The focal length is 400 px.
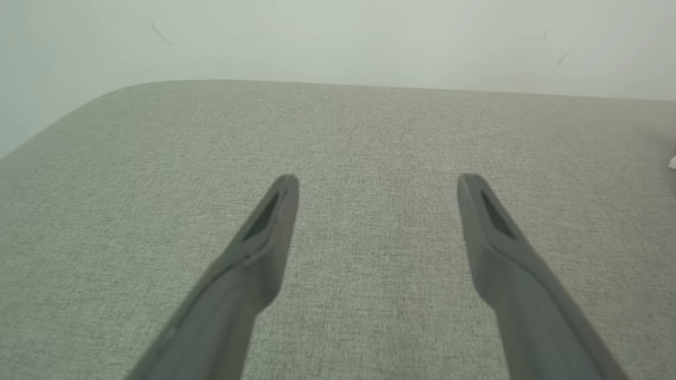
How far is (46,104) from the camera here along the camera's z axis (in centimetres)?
66.6

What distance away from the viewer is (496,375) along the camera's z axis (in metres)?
0.17

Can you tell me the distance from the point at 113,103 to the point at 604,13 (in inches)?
24.87

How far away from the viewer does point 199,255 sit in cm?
23.3

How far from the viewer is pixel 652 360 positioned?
0.557 ft

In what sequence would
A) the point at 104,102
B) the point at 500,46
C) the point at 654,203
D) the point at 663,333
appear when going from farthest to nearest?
the point at 500,46 → the point at 104,102 → the point at 654,203 → the point at 663,333

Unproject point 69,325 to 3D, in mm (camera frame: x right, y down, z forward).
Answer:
(-134, 68, 206)

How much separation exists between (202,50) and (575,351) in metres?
0.63

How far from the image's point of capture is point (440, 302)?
0.20 meters

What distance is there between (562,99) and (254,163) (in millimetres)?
329

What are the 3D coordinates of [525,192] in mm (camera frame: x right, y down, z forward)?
(130, 1, 259)

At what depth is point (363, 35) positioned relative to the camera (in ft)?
1.82

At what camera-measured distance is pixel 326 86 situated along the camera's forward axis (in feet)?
1.46

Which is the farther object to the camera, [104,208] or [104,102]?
[104,102]

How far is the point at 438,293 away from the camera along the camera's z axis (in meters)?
0.20

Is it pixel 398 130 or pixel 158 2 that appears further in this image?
pixel 158 2

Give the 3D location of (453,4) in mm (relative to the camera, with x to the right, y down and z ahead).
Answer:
(161, -258, 517)

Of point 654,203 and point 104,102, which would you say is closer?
point 654,203

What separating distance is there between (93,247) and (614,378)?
0.27 metres

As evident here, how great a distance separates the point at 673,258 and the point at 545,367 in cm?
22.3

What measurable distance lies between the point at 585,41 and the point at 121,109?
0.60 meters

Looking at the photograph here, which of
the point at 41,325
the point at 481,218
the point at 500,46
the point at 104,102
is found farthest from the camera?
the point at 500,46

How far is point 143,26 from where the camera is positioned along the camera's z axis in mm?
581
